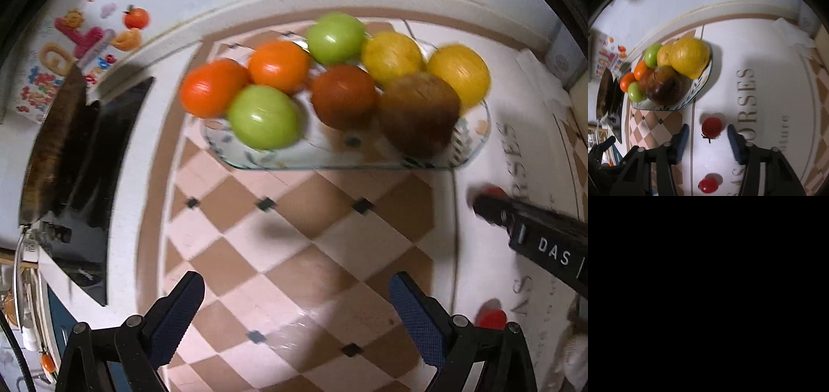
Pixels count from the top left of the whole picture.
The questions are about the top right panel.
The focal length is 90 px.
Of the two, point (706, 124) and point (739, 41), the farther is point (739, 41).
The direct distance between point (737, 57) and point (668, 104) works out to 0.139 metres.
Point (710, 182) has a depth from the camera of 0.108 metres.
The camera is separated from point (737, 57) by 0.145 metres.
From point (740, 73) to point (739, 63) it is 0.019 metres.
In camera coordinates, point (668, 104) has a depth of 0.132 metres.
